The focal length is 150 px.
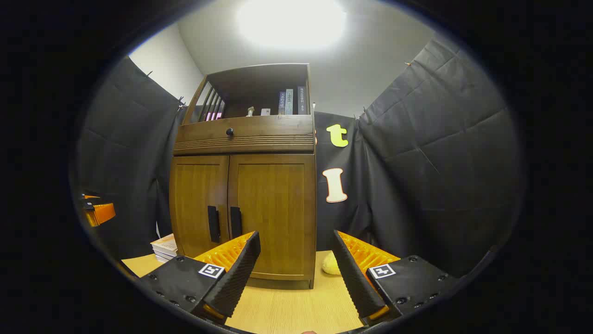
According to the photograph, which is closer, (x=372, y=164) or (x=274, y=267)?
(x=274, y=267)

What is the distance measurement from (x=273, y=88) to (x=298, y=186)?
0.723m

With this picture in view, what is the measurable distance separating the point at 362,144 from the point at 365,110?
391 millimetres

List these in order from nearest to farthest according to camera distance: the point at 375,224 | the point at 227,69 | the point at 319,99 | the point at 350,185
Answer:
the point at 227,69, the point at 375,224, the point at 350,185, the point at 319,99

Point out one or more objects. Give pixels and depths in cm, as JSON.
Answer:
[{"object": "black vertical handle", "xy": [213, 224], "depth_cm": 38.9}, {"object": "brown wooden shoe cabinet", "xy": [245, 138], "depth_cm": 46.4}]

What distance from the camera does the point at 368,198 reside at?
109.0 centimetres

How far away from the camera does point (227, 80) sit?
0.656 meters

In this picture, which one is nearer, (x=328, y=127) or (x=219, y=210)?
(x=219, y=210)

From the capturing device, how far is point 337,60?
125.4 centimetres

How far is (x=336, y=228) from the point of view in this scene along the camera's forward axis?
115.0cm

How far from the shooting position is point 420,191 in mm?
606

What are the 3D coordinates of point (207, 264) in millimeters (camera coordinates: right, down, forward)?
(-58, 69, 65)

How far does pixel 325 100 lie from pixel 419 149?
1.245m

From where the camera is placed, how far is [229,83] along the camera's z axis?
688 millimetres

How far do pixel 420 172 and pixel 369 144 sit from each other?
2.114 ft

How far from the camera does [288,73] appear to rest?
2.179 feet

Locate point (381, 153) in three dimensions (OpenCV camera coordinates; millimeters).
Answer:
(642, -145, 999)

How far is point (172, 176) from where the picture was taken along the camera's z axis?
1.410 feet
